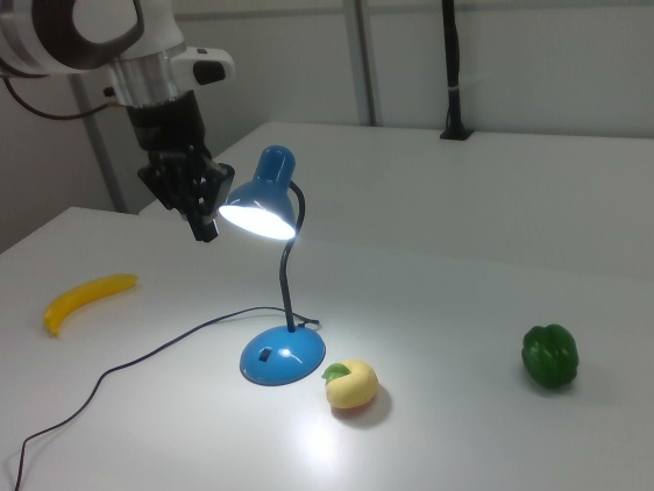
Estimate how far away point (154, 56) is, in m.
0.719
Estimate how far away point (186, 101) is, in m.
0.765
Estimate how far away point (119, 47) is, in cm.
67.1
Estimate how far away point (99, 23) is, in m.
0.641
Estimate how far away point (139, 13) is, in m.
0.682
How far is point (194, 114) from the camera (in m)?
0.779
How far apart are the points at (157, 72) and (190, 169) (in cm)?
11.6
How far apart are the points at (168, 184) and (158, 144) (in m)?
0.066
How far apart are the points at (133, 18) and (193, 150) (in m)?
0.158
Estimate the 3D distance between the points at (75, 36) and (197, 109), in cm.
17.5
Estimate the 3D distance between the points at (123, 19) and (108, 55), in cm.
3.6
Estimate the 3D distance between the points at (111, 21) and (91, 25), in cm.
2.1
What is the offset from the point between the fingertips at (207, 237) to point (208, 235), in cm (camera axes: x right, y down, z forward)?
0.5, -0.2, -1.5
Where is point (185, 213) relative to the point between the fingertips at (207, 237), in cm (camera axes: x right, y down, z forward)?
-2.1, -2.8, -2.4
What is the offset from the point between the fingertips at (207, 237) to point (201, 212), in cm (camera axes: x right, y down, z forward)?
0.2, -2.8, -3.9
